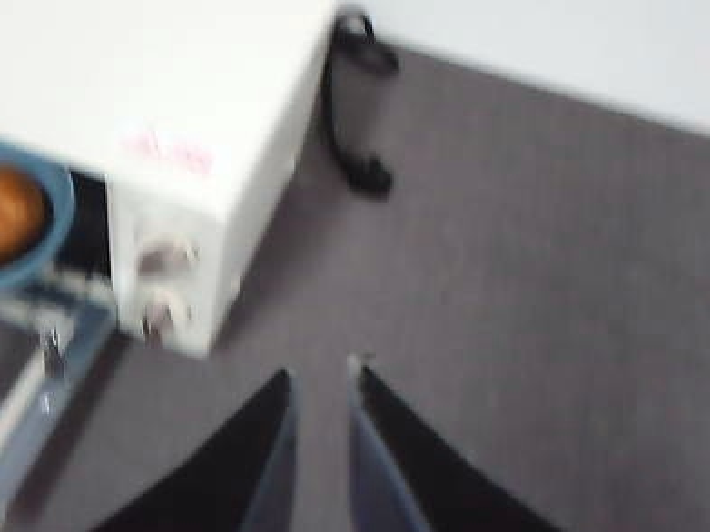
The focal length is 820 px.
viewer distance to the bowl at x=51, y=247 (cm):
46
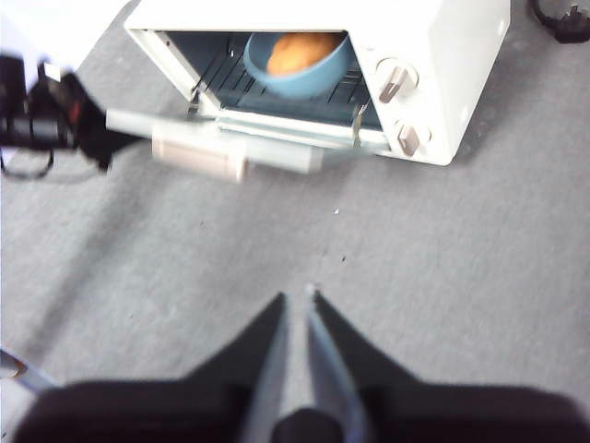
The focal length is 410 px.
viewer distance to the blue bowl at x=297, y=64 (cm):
41
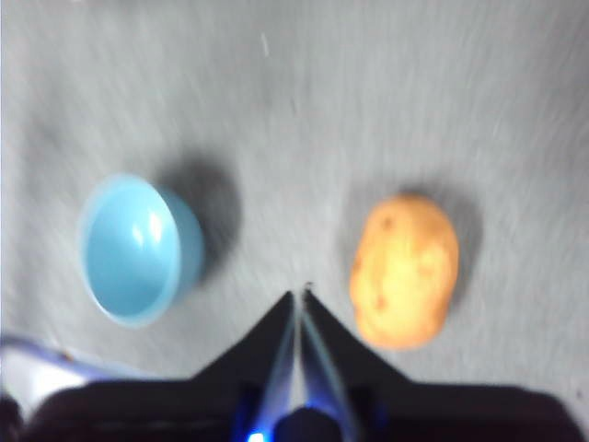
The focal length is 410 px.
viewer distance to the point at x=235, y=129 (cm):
36
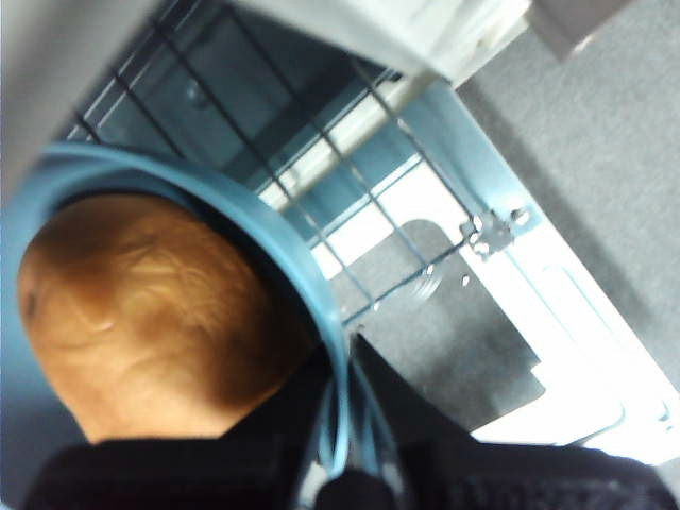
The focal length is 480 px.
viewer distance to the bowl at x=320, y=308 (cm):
11
